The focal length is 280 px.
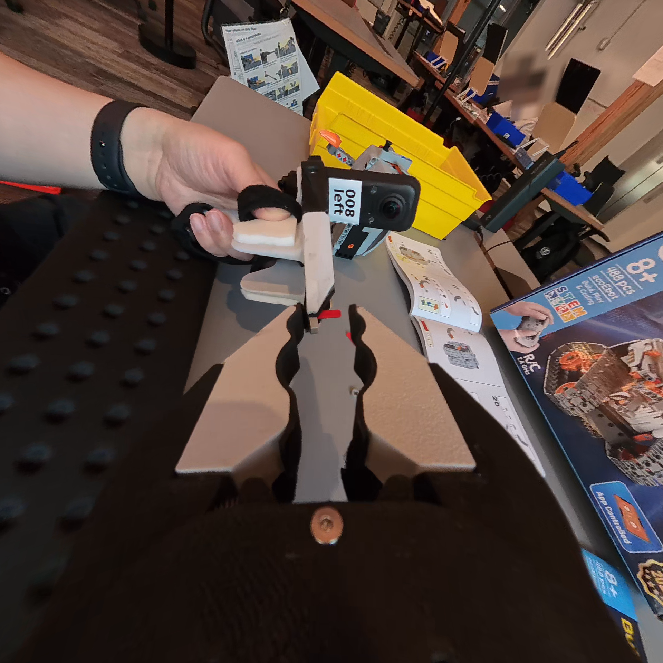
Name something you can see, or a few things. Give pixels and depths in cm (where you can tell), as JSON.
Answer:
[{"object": "open instruction booklet", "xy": [441, 297], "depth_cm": 37.3}, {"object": "yellow bin", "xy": [412, 154]}, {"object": "partly built brick model", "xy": [376, 161], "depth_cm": 28.9}, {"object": "blue box", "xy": [592, 358], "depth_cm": 30.9}, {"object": "grey table", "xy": [251, 118], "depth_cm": 47.1}, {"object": "red pin", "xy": [332, 314], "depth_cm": 15.1}]

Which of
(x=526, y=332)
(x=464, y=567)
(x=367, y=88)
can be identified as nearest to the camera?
(x=464, y=567)

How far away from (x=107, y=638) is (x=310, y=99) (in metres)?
2.316

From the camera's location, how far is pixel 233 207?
0.736 ft

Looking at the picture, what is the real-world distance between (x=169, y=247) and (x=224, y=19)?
224.7cm

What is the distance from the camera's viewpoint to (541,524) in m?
0.054

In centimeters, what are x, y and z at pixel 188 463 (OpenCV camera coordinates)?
(-3.3, 3.0, 6.4)

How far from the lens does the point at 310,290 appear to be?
14.2cm

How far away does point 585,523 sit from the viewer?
283mm

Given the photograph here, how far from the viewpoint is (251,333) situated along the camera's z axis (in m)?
0.237

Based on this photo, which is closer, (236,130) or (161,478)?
(161,478)

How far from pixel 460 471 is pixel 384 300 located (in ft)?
0.973

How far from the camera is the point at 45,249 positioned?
0.951 feet

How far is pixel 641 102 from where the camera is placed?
237.9 centimetres

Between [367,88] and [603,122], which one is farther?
[603,122]

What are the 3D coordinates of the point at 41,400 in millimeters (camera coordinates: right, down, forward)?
(-143, 34, 137)

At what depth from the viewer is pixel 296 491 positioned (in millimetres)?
184

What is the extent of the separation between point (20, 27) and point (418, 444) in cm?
277.1
